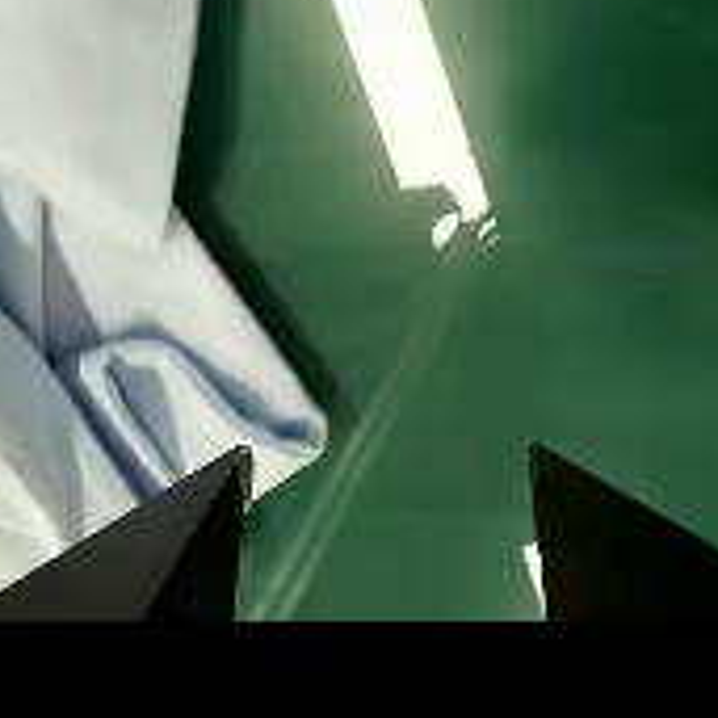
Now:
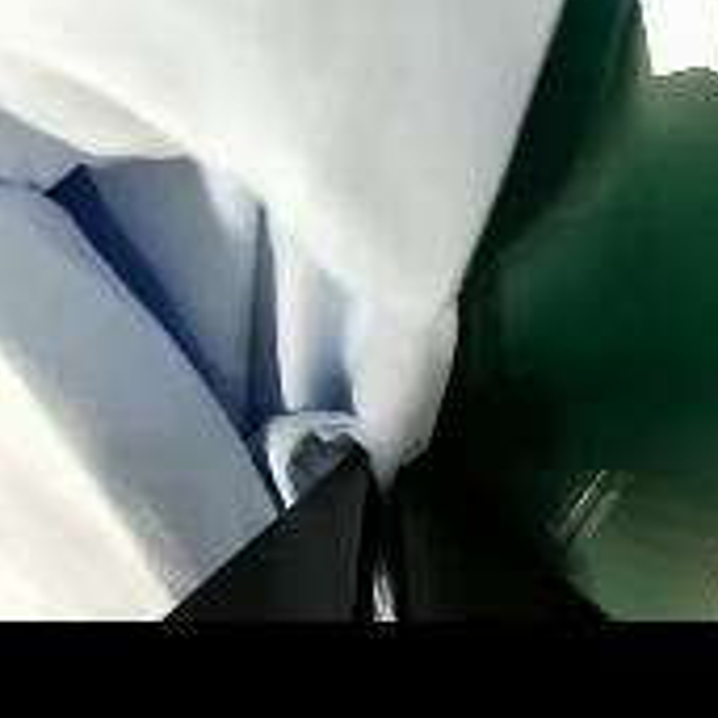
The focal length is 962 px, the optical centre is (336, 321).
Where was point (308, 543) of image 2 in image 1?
on the gripper
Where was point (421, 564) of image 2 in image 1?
on the gripper
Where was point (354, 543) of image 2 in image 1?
on the gripper
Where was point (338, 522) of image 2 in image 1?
on the gripper
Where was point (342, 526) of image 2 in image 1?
on the gripper
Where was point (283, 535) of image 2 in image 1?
on the gripper
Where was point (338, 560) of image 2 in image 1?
on the gripper
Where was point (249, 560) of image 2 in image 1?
on the gripper
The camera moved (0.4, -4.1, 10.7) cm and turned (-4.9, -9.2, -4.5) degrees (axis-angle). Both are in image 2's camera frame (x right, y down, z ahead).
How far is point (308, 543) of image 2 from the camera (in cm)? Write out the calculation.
In image 1: it moves with the camera, so can't triangulate
Estimated depth ≈ 14.8 cm
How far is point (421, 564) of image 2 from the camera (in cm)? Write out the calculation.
In image 1: it moves with the camera, so can't triangulate
Estimated depth ≈ 14.4 cm
